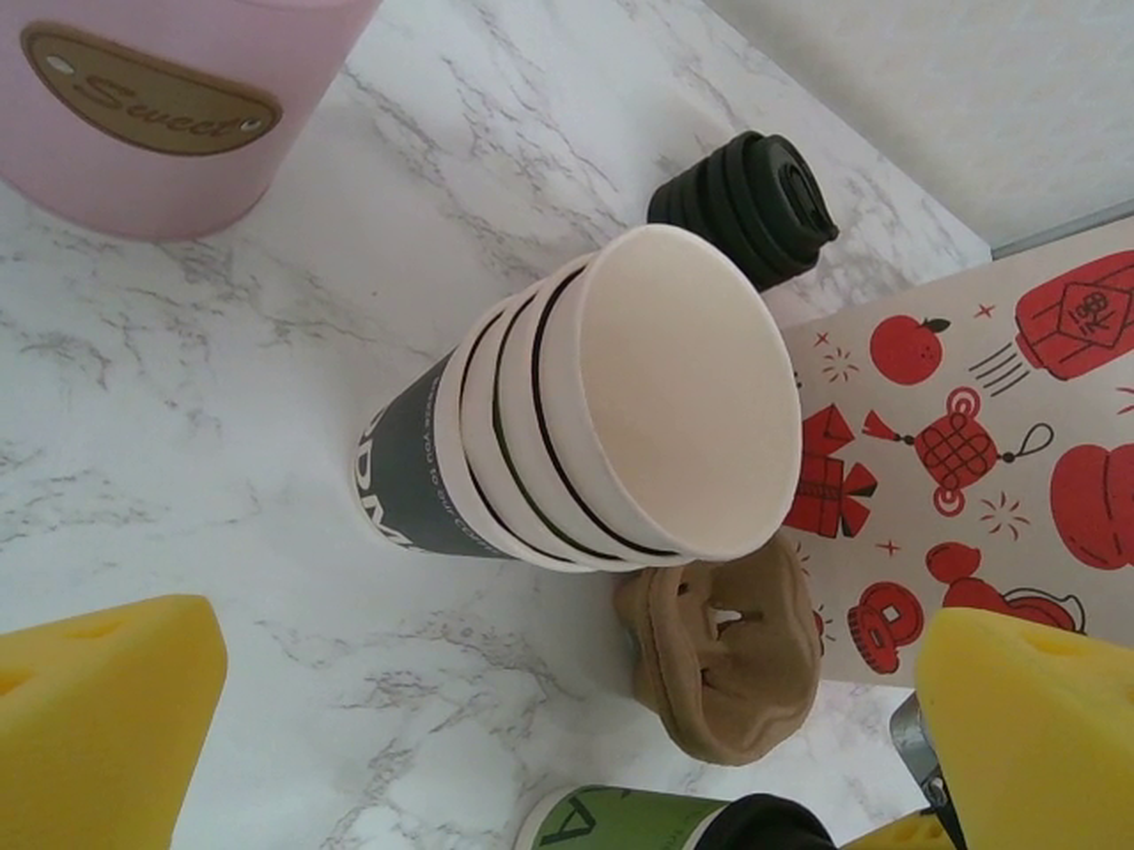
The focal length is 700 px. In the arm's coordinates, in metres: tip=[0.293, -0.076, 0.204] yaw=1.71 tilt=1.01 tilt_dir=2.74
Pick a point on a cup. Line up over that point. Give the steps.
Cup: pixel (647, 822)
Going straight down, the gripper lands at: (220, 628)
Offset right in the image: about 0.138 m
Offset up in the image: about -0.066 m
Image right, in the arm's axes = (cos(yaw), sin(yaw)) = (cos(1.71), sin(1.71)) = (-0.139, 0.990)
Image up, in the arm's axes = (-sin(yaw), cos(yaw)) = (-0.990, -0.139)
Move = offset right * image right + offset up * image up = 0.138 * (-0.139, 0.990) + (-0.066) * (-0.990, -0.139) = (0.046, 0.146) m
Goal = tip + move = (0.293, -0.076) + (0.046, 0.146) = (0.339, 0.070) m
Distance to move = sqrt(0.046^2 + 0.146^2) = 0.153 m
Lined up before the move (within 0.02 m)? 0.153 >= 0.02, so no
